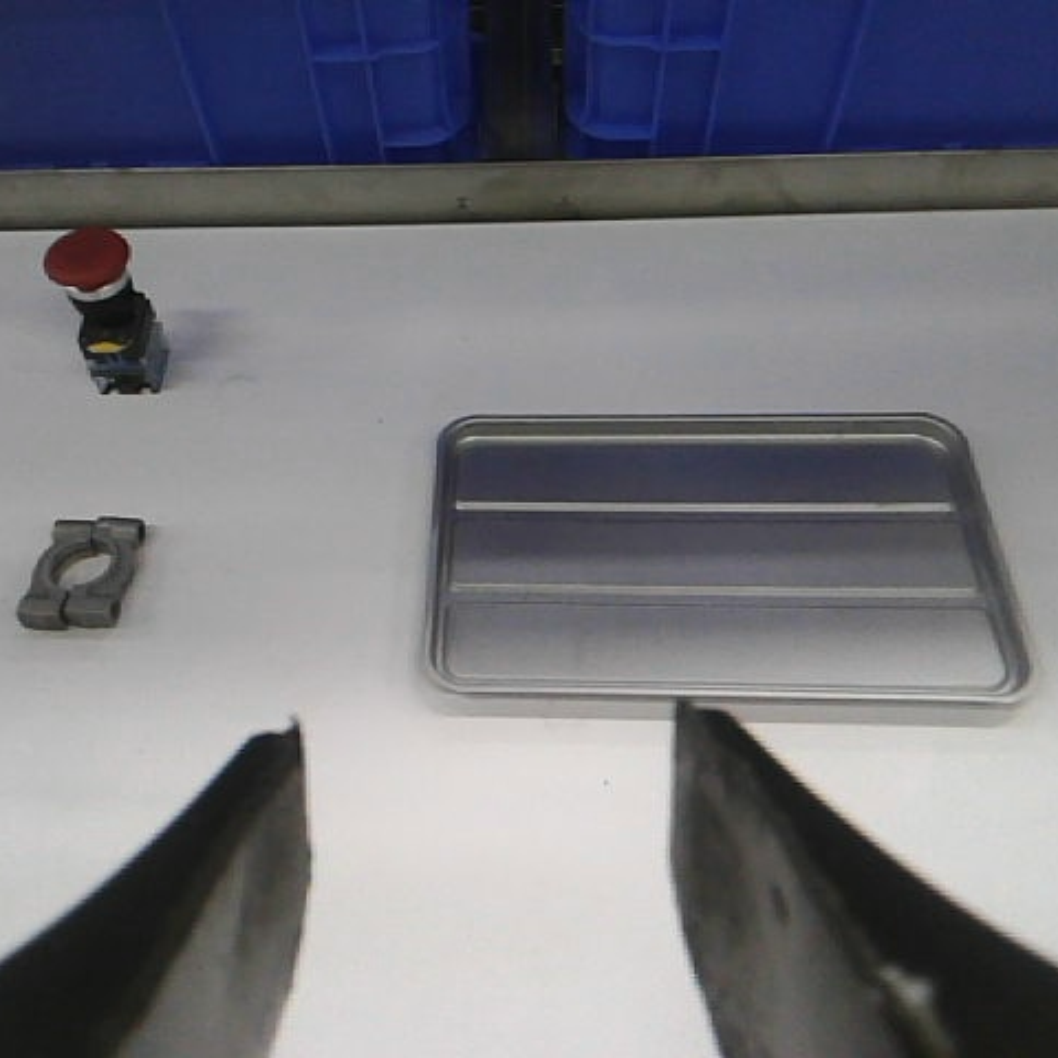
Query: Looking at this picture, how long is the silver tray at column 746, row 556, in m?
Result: 0.232 metres
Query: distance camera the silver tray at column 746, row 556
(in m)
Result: 0.459 metres
